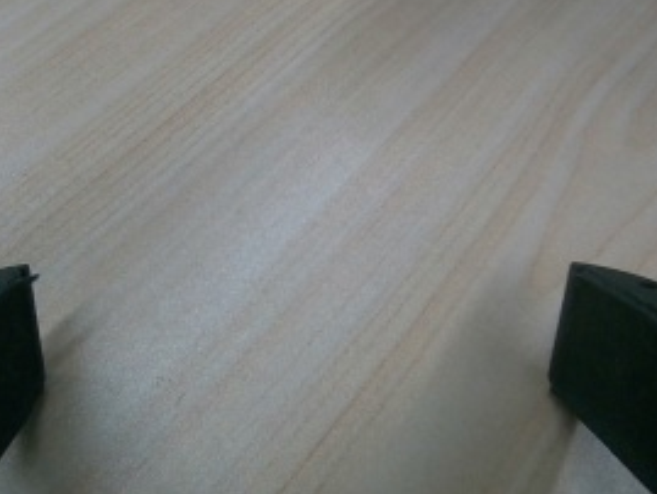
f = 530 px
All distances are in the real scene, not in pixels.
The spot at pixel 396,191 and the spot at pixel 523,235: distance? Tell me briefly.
It comes to 28 mm.
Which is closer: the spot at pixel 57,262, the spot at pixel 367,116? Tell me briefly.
I'd say the spot at pixel 57,262.
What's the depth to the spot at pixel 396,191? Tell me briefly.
Roughly 120 mm from the viewpoint.
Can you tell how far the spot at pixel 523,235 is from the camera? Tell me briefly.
Maybe 119 mm.
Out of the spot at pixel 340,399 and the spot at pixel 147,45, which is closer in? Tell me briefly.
It's the spot at pixel 340,399.
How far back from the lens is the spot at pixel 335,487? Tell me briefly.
That's 91 mm.
